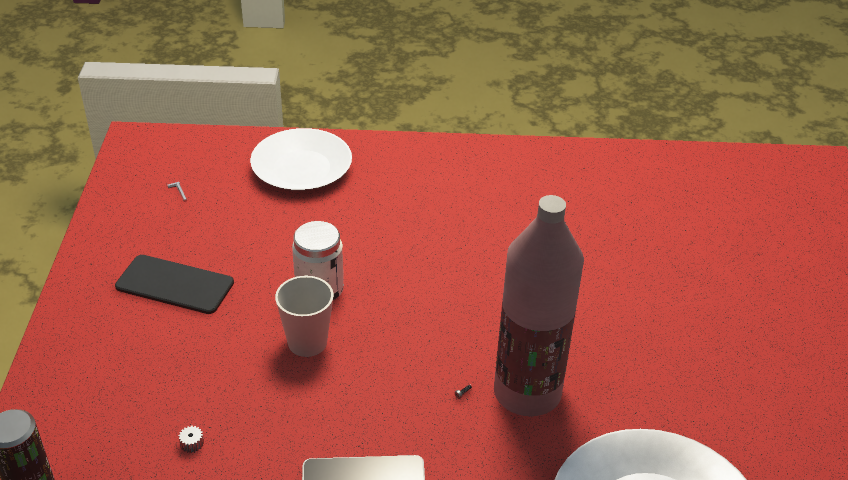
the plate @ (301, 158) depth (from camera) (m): 1.75
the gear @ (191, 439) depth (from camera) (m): 1.31
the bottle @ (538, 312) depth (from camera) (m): 1.25
